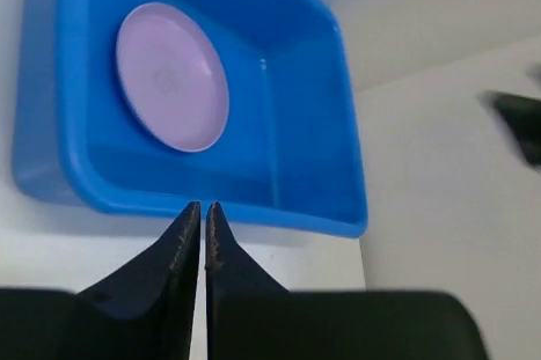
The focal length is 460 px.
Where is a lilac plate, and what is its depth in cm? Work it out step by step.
Pixel: (169, 66)
Opposite edges: (137, 7), (207, 147)
Apparent size = sqrt((207 - 137)^2 + (147 - 7)^2) = 157 px
True size: about 19.7 cm
Depth = focal length * true size / apparent size = 460 * 19.7 / 157 = 57.7 cm
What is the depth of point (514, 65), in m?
0.88
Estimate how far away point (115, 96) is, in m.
0.53
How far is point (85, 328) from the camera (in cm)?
3.7
